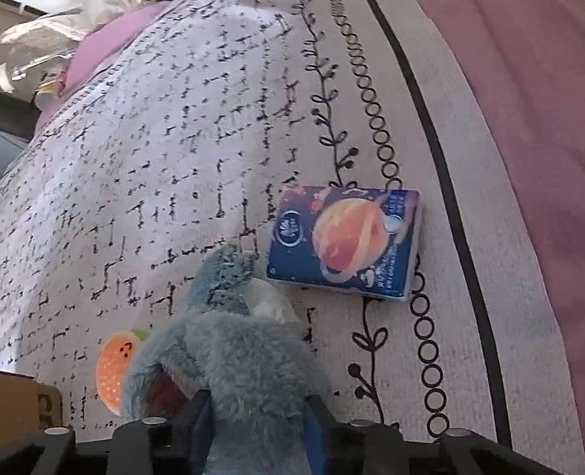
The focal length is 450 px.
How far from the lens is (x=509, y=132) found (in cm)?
19.9

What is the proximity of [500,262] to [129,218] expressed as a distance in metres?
0.281

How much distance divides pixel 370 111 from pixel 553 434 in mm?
200

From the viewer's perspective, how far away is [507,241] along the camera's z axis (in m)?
0.184

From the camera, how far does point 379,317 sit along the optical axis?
20.7cm

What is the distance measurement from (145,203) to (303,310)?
0.182 meters

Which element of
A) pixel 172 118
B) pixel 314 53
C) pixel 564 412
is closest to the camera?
pixel 564 412

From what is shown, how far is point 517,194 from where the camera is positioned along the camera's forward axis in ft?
0.621

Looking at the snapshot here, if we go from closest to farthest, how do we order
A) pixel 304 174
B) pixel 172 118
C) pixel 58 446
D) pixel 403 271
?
pixel 58 446
pixel 403 271
pixel 304 174
pixel 172 118

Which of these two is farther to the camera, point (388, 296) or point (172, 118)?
point (172, 118)

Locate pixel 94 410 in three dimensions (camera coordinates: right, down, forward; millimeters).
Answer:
(-143, 122, 283)

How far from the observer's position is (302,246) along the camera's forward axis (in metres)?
0.217

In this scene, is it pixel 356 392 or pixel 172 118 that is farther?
pixel 172 118

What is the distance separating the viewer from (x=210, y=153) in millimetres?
325

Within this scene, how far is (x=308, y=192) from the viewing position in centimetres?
22.7

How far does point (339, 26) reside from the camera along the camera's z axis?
0.319 m

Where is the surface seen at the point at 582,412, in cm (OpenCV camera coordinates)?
(11.1, 6.1, 13.3)

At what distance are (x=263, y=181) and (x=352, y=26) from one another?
0.143m

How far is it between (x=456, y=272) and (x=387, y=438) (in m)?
0.125

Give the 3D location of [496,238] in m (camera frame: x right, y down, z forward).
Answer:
(0.092, -0.002, 0.189)

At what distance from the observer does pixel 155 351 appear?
141 mm

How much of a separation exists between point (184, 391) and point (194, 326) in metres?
0.022

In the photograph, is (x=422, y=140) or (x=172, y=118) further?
(x=172, y=118)
